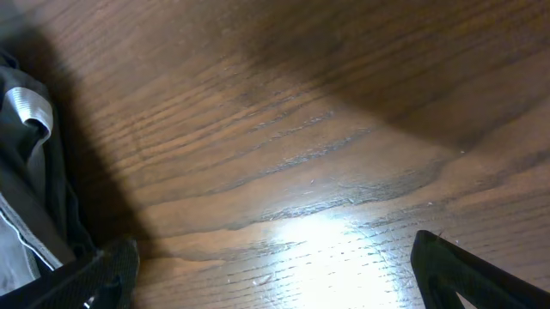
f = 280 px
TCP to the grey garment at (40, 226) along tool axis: 0.059 meters
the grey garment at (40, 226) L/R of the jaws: Left
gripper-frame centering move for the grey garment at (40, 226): Left 0.139 meters, down 0.037 meters
